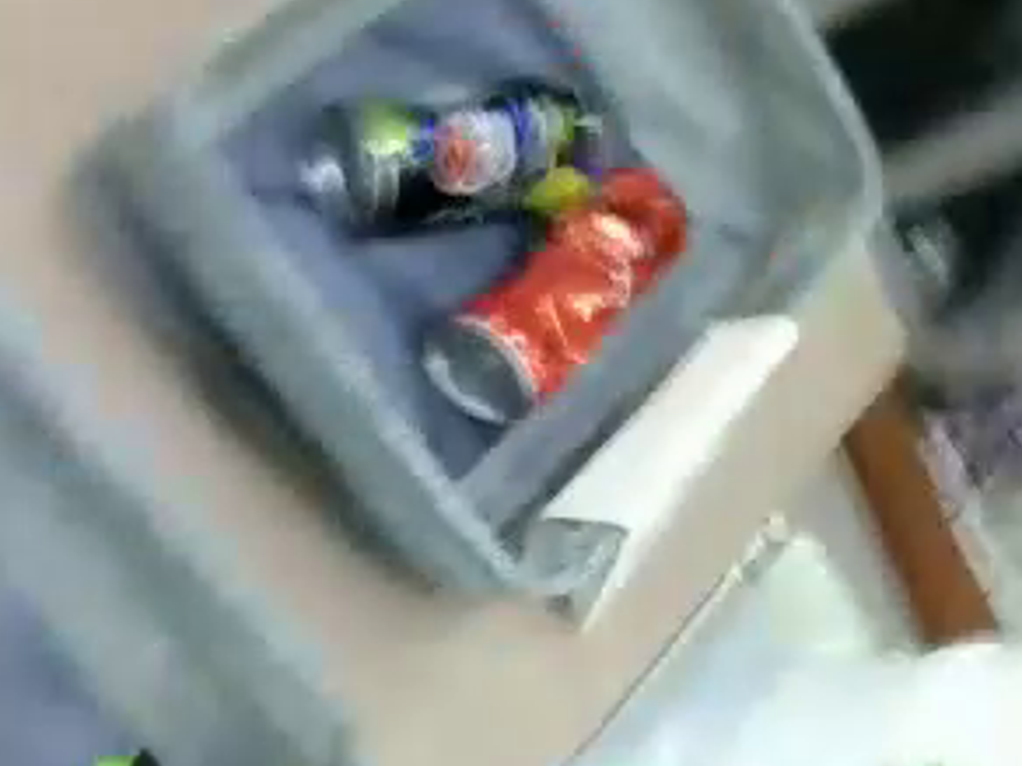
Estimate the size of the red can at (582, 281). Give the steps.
Real size: about 13.1 cm
Edge pixels: (453, 399), (676, 197)
Apparent size = sqrt((676 - 453)^2 + (399 - 197)^2) = 301 px
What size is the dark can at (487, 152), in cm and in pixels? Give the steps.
Real size: about 12.5 cm
Edge pixels: (301, 177), (596, 138)
Apparent size = sqrt((596 - 301)^2 + (177 - 138)^2) = 298 px
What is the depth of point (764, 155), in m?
0.579
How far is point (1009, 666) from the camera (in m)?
0.583
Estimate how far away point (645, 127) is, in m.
0.585
